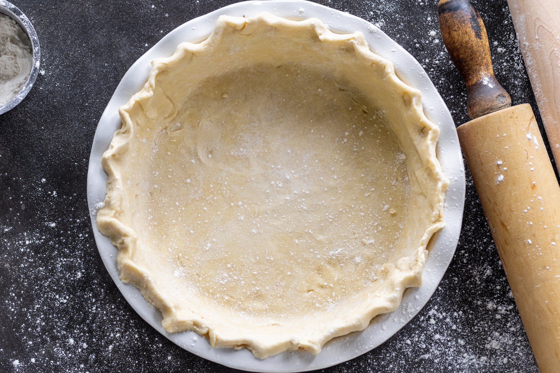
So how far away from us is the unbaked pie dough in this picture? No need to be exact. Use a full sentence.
In camera coordinates, the unbaked pie dough has a depth of 40 cm.
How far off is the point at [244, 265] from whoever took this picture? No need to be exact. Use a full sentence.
The distance between the lens and the point at [244, 265] is 39 cm.
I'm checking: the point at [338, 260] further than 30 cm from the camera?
Yes.
